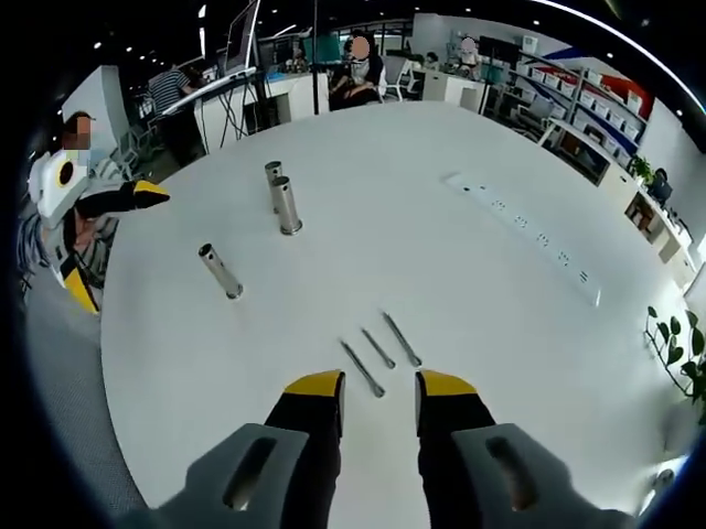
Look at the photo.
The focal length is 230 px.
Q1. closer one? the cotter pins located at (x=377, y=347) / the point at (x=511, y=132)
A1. cotter pins located at (x=377, y=347)

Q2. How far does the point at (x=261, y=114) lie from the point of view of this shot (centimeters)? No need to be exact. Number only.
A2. 64

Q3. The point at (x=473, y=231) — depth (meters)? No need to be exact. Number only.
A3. 0.26

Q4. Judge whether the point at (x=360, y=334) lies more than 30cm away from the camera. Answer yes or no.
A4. no

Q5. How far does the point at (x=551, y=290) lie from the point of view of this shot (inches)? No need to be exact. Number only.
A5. 8

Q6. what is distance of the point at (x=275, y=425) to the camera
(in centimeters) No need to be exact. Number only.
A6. 6

